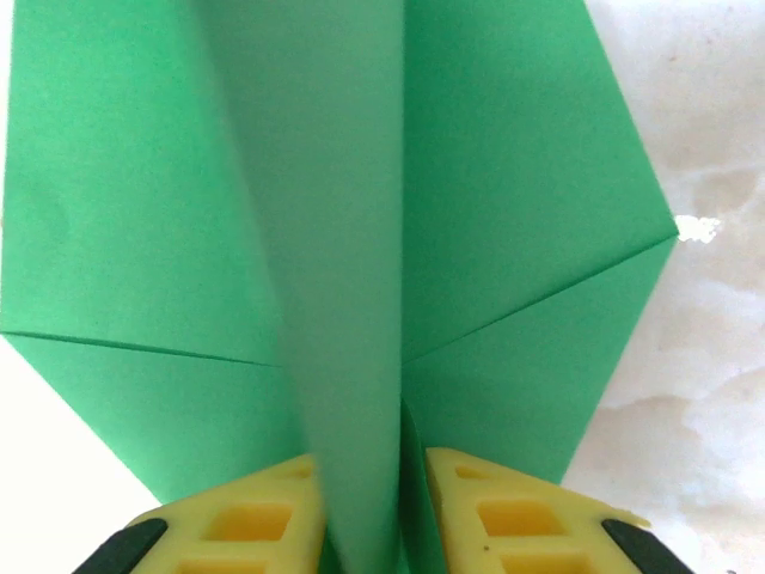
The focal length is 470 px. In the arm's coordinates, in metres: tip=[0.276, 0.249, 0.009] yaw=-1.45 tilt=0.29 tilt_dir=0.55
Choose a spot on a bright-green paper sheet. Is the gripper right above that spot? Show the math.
Bright-green paper sheet: at (423, 200)
Going straight down, the gripper lands at: (386, 469)
Gap right in the image ≈ 0.006 m
Gap up in the image ≈ 0.053 m
Image right, in the arm's axes = (cos(yaw), sin(yaw)) = (cos(-1.45), sin(-1.45)) = (0.121, -0.993)
Image up, in the arm's axes = (-sin(yaw), cos(yaw)) = (0.993, 0.121)
Move = gap right × image right + gap up × image up = 0.006 × (0.121, -0.993) + 0.053 × (0.993, 0.121) = (0.053, 0.000) m
New position = tip + move = (0.276, 0.249) + (0.053, 0.000) = (0.329, 0.249) m
Length of the move = √(0.053² + 0.000²) = 0.053 m
Lined up (within 0.02 m)? 0.053 ≥ 0.02, so no
